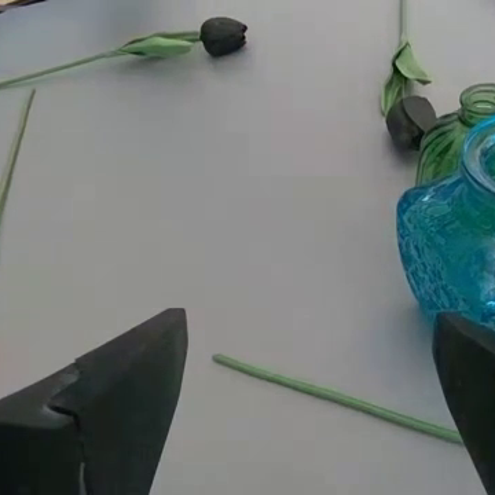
Q: Follow the gripper's pointing line: does it get within 4.8 cm of the green vase @ (486, 98)?
A: no
Q: Along the line the hand is pointing, how far ahead of the fingertips does the green vase @ (486, 98) lie? No need to be exact.
A: 16 cm
